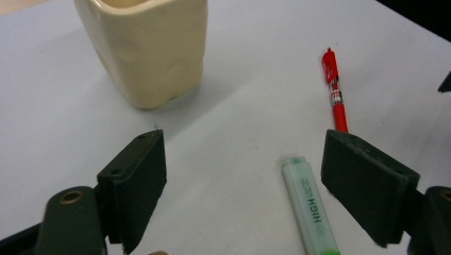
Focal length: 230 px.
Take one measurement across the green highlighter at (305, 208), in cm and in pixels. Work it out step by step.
True span ≈ 2.4 cm
Edge pixels: (295, 212), (321, 204)
Span in the image = √((321 - 295)² + (212 - 204)²) = 27 px
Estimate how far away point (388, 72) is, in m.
0.310
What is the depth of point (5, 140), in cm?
20.2
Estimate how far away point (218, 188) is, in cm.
20.6
